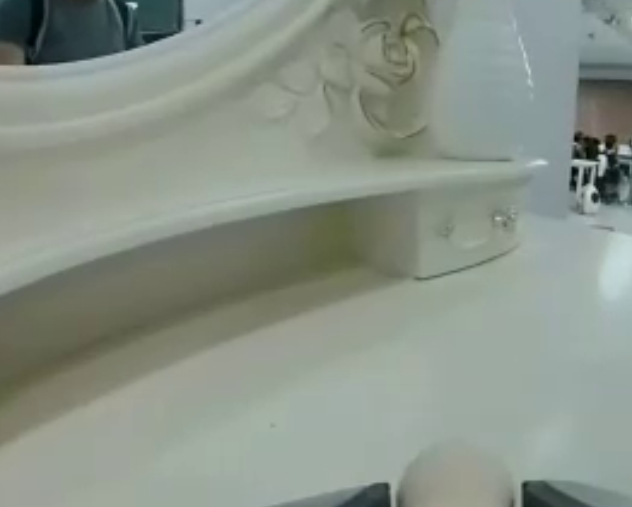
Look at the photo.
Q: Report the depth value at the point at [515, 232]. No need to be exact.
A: 31 centimeters.
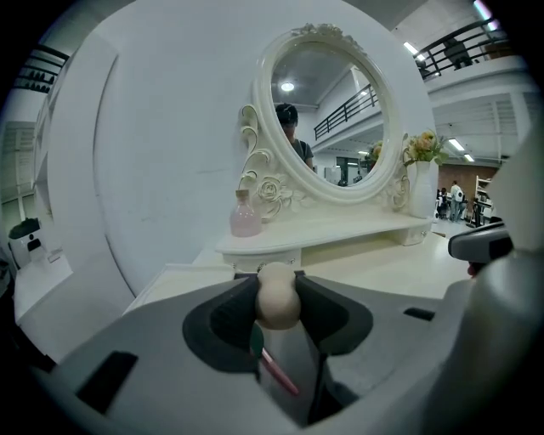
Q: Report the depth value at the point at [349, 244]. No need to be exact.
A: 39 centimeters.
